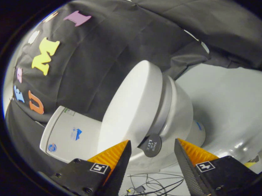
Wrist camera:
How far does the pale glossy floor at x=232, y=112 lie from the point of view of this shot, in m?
0.302 metres.
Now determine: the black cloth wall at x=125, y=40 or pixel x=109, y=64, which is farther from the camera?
Pixel x=109, y=64.
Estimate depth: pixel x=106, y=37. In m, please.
0.719 metres.
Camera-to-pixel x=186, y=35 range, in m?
0.640 metres.
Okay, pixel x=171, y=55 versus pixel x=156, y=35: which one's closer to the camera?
Pixel x=156, y=35.
